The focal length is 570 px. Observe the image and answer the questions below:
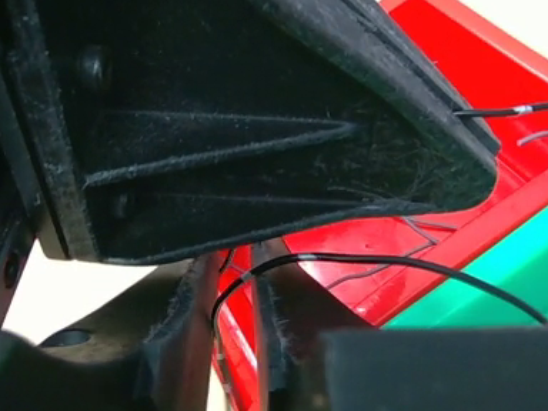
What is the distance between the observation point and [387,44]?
0.095 m

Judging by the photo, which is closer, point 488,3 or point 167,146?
point 167,146

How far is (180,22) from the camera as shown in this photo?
7.8cm

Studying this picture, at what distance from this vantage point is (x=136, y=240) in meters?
0.102

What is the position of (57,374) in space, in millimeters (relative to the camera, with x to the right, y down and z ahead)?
(-16, 12, 42)

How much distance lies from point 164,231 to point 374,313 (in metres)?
0.102

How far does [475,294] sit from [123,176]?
0.430 ft

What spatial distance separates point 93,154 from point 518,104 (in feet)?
0.643

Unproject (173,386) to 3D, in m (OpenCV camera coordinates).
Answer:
(-0.013, 0.023, 0.075)

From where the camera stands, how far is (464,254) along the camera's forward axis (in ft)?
0.611

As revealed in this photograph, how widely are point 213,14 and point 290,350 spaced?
54 millimetres

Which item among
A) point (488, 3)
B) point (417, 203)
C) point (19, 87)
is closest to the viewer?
point (19, 87)

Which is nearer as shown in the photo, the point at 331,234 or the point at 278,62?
the point at 278,62

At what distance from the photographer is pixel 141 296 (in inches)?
3.67

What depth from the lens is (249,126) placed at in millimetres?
93

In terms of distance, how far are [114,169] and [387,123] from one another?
0.047 metres

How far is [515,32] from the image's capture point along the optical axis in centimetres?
32.1

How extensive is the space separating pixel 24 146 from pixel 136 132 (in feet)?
0.058

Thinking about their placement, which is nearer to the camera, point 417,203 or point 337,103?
point 337,103

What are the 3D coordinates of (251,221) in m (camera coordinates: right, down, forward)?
(-0.004, 0.003, 0.107)

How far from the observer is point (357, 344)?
34 mm

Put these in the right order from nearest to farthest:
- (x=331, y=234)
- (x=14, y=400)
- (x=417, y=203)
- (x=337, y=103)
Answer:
(x=14, y=400) → (x=337, y=103) → (x=417, y=203) → (x=331, y=234)

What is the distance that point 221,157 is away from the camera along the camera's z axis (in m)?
0.092
